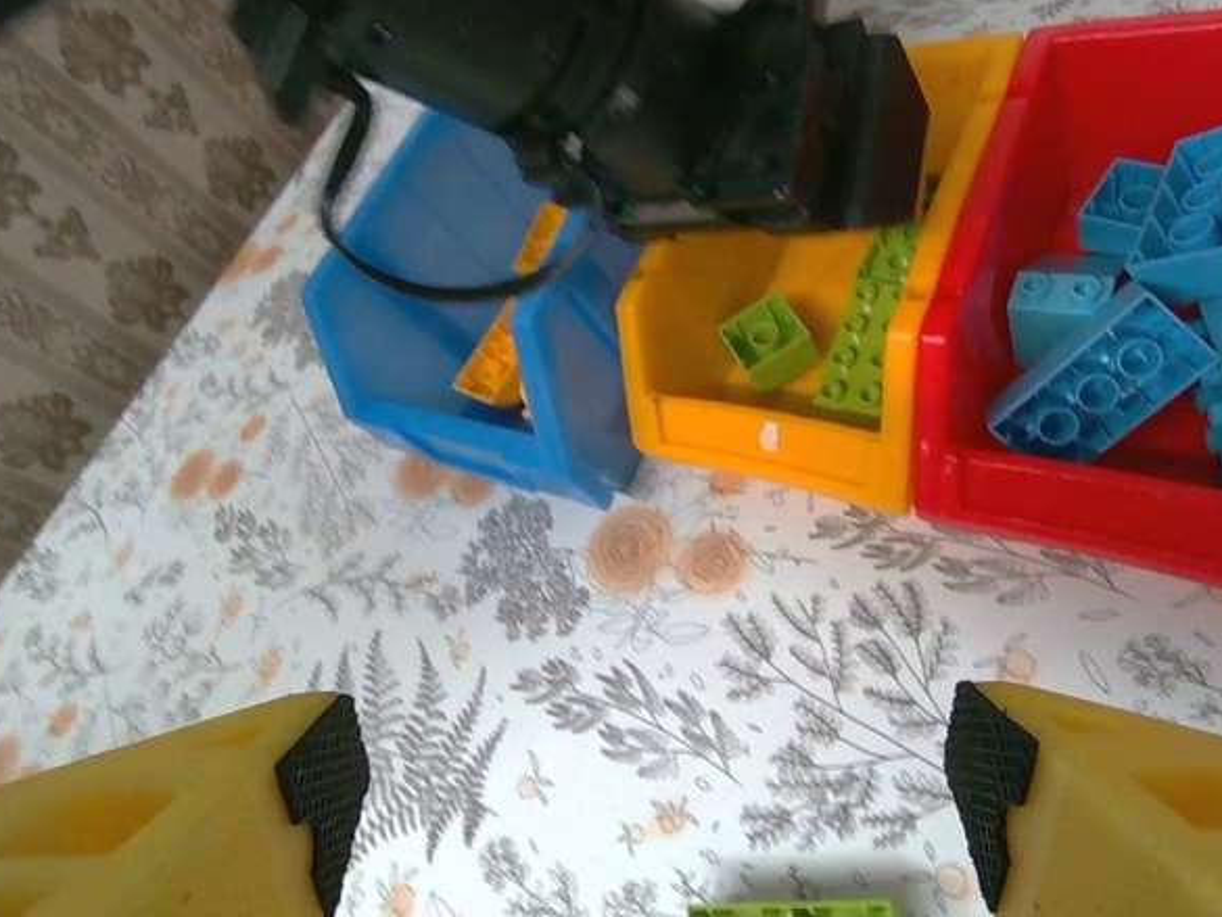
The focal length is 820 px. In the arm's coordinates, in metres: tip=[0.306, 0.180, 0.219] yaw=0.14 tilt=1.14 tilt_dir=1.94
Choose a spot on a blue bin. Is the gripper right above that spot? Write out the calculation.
Blue bin: at (420, 364)
Going straight down, the gripper lands at: (961, 899)
Error right in the picture ≈ -0.205 m
Error up in the picture ≈ 0.251 m
Picture right, in the arm's axes = (cos(yaw), sin(yaw)) = (cos(0.14), sin(0.14)) = (0.990, 0.140)
Picture up, in the arm's axes = (-sin(yaw), cos(yaw)) = (-0.140, 0.990)
Move = error right * picture right + error up * picture up = -0.205 * (0.990, 0.140) + 0.251 * (-0.140, 0.990) = (-0.238, 0.220) m
Target = tip + move = (0.306, 0.180) + (-0.238, 0.220) = (0.068, 0.400) m
Length of the move = sqrt((-0.238)^2 + 0.220^2) = 0.324 m
Lined up (within 0.02 m)? 0.324 >= 0.02, so no
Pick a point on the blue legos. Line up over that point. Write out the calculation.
Blue legos: at (1108, 387)
Going straight down, the gripper lands at: (961, 899)
Error right in the picture ≈ 0.086 m
Error up in the picture ≈ 0.135 m
Picture right, in the arm's axes = (cos(yaw), sin(yaw)) = (cos(0.14), sin(0.14)) = (0.990, 0.140)
Picture up, in the arm's axes = (-sin(yaw), cos(yaw)) = (-0.140, 0.990)
Move = error right * picture right + error up * picture up = 0.086 * (0.990, 0.140) + 0.135 * (-0.140, 0.990) = (0.066, 0.146) m
Target = tip + move = (0.306, 0.180) + (0.066, 0.146) = (0.372, 0.326) m
Length of the move = sqrt(0.066^2 + 0.146^2) = 0.160 m
Lined up to begin with (within 0.02 m)? 0.160 >= 0.02, so no
